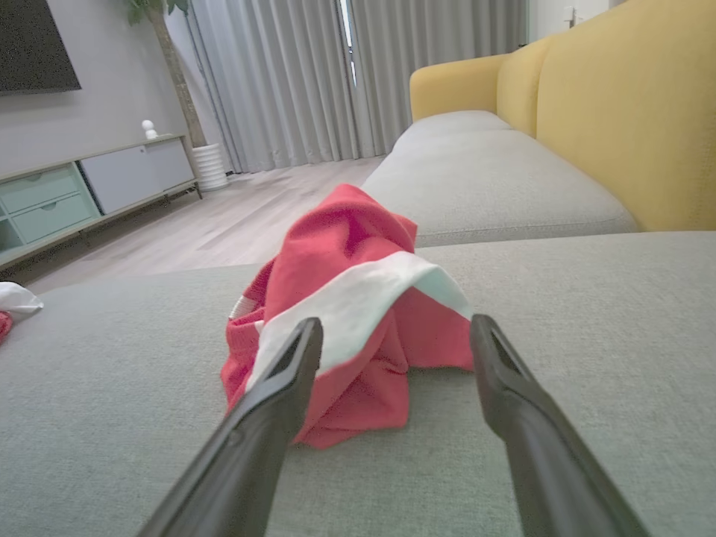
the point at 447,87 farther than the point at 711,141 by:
2141 mm
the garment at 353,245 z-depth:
198 mm
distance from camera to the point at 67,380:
320 mm
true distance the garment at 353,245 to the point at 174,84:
3639 mm
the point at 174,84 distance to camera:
3186 mm
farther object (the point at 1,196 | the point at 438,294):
The point at 1,196
